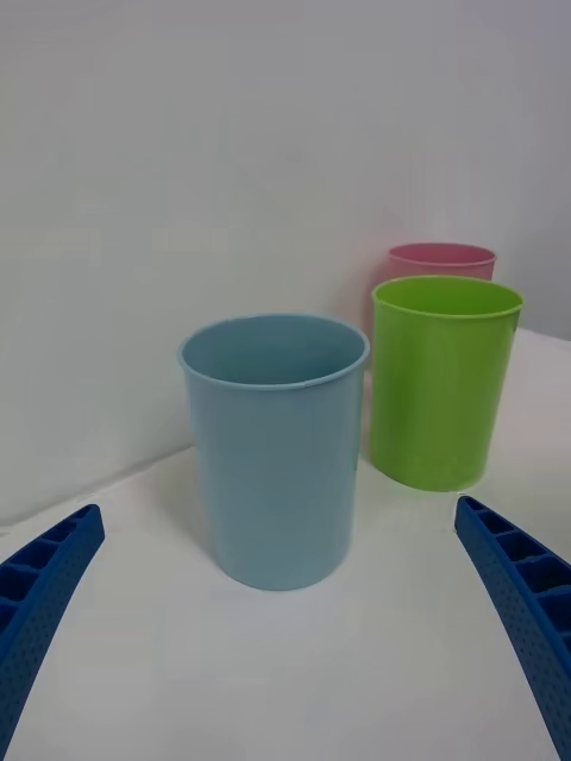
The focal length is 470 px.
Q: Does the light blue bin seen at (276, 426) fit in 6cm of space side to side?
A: no
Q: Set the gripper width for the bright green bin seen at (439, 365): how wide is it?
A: approx. 14.4cm
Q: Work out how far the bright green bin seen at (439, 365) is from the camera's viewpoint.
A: approx. 49.7cm
